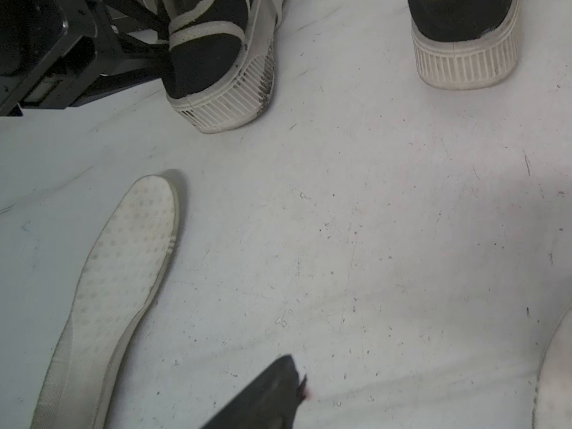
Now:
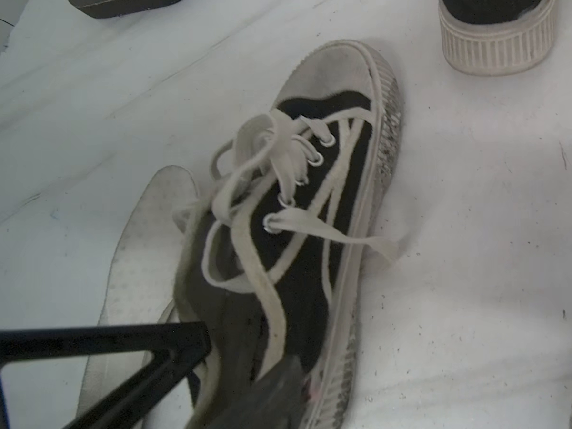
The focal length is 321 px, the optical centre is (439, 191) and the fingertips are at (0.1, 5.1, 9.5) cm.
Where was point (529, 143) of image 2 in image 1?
[495, 152]
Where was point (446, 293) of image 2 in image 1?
[416, 294]
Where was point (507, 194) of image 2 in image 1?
[475, 199]
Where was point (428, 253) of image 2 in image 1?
[400, 256]
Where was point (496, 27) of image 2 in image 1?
[462, 44]
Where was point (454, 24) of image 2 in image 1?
[424, 42]
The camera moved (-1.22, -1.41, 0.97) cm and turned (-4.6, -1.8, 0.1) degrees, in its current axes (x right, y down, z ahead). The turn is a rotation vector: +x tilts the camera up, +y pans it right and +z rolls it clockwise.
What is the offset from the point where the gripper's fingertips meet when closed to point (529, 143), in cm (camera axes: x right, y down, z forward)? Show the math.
Same point in image 1: (495, 152)
Lens distortion: small
With the camera's turn undone = (495, 152) rotated by (4.6, 1.8, -0.1) degrees = (506, 125)
Disparity in x = 506 − 529 = -23 px
Pixels from centre = 506 − 439 = 67 px
Depth = (focal length × move right − pixels from centre × move ahead) / disparity = (321 × (-1.22) − 67 × 0.97) / (-23) = (-391.62 − 64.99) / (-23) = -456.61 / (-23) = 19.9 cm
Right of the camera ≈ 5.6 cm
Down from the camera ≈ -2.8 cm
From the fingertips = (right, down, depth) − fingertips = (5.6, -2.8, 19.9) − (0.1, 5.1, 9.5) = (5.5, -7.9, 10.4) cm
Between the fingers? no
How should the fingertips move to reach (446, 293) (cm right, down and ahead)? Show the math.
Same point in image 1: (416, 294)
Lens distortion: small
With the camera's turn undone = (416, 294) rotated by (4.6, 1.8, -0.1) degrees = (427, 266)
Disparity in y = 266 − 293 = -27 px
Pixels from centre = 266 − 191 = 75 px
Depth = (focal length × move down − pixels from centre × move ahead) / disparity = (321 × (-1.41) − 75 × 0.97) / (-27) = (-452.61 − 72.75) / (-27) = -525.36 / (-27) = 19.5 cm
Right of the camera ≈ 0.4 cm
Down from the camera ≈ 5.8 cm
From the fingertips = (right, down, depth) − fingertips = (0.4, 5.8, 19.5) − (0.1, 5.1, 9.5) = (0.3, 0.7, 10.0) cm
Between the fingers? no
